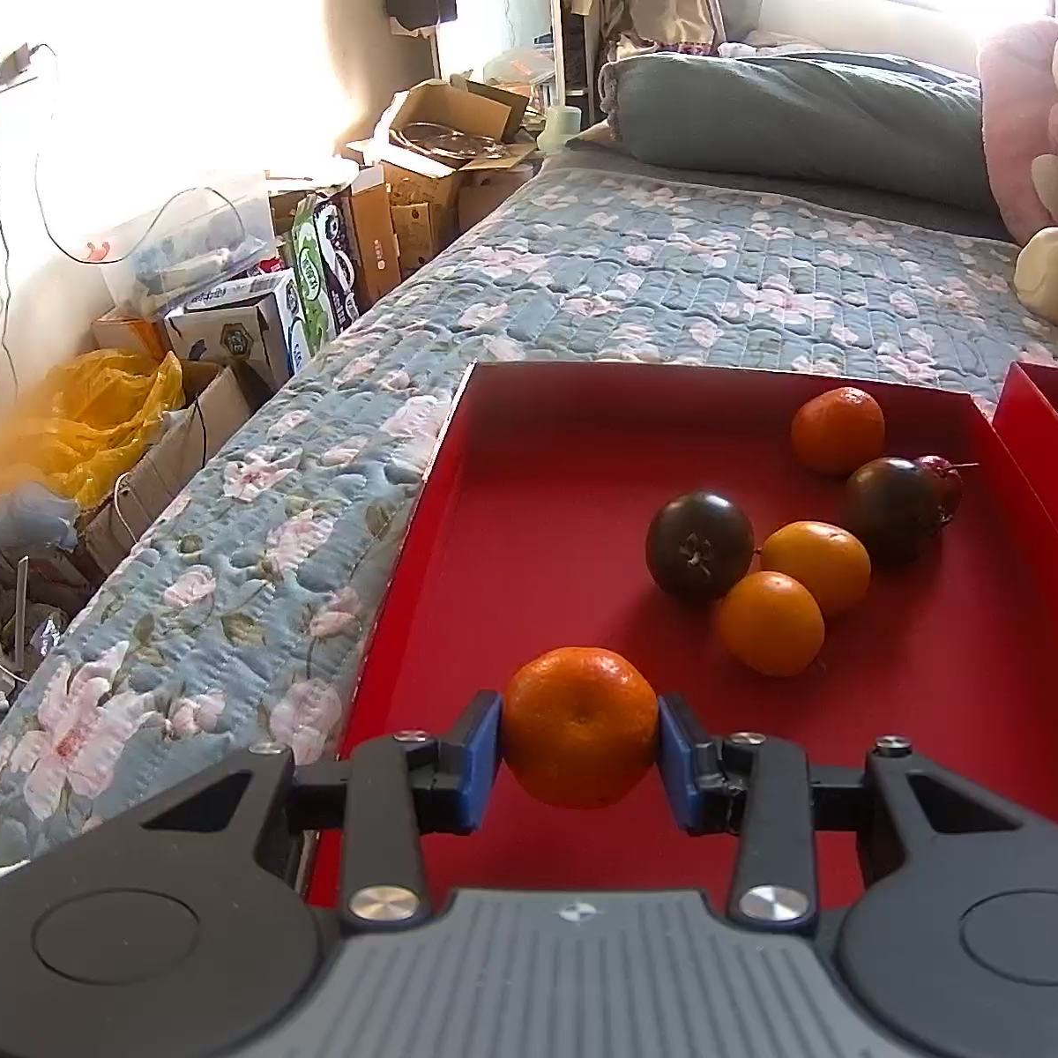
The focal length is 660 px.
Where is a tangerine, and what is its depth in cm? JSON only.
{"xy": [580, 726], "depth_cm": 13.6}
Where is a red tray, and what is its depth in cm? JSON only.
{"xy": [491, 528], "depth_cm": 24.6}
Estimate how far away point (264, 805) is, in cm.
7.7
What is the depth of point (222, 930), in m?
0.051
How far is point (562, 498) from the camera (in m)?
0.258
